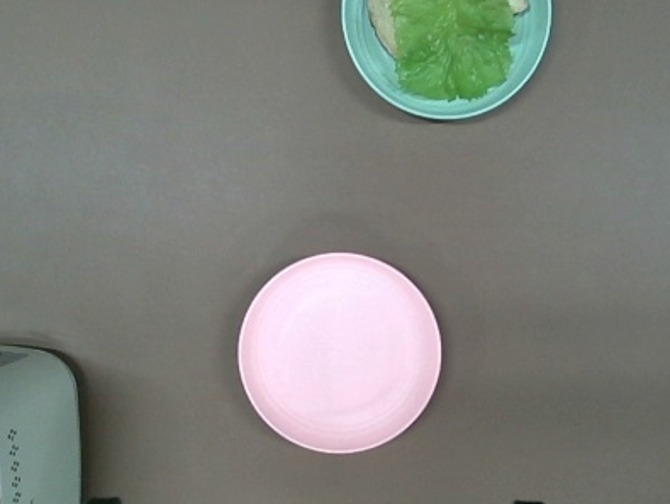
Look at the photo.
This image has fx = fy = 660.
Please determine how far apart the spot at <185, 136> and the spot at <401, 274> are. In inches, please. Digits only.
10
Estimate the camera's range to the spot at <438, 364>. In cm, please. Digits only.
64
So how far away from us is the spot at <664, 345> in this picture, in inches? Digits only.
26
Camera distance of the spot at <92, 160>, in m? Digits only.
0.66
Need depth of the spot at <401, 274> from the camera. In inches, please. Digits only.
25
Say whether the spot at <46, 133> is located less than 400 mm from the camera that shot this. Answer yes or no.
no
